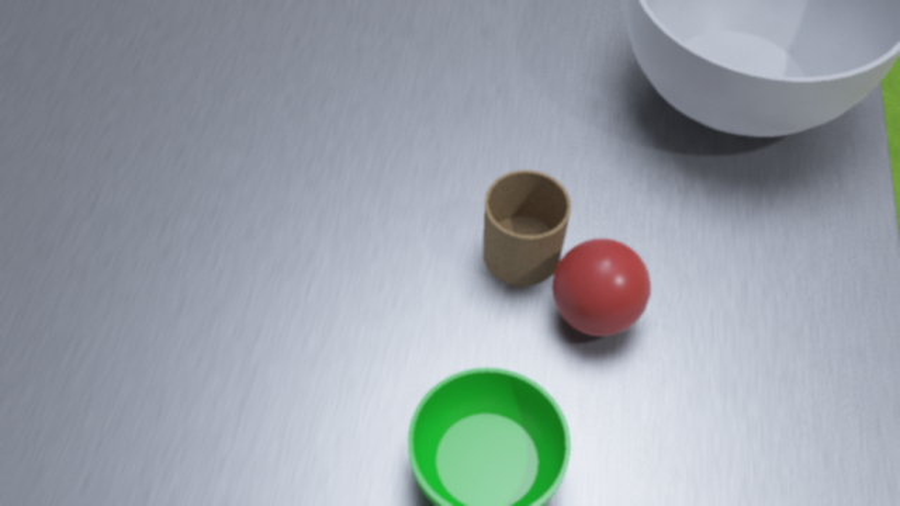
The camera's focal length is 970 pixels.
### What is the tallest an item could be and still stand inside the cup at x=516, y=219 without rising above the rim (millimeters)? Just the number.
43

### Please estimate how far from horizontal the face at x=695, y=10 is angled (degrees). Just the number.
46

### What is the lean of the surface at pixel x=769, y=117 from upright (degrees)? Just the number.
12

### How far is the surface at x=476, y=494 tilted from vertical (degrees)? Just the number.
90

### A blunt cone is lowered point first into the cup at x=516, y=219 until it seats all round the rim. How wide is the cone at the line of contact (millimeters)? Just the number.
47

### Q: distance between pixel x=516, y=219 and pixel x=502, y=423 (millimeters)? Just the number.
139

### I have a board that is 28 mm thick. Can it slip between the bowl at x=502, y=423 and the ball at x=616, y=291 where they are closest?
yes

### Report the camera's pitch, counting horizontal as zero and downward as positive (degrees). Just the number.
55

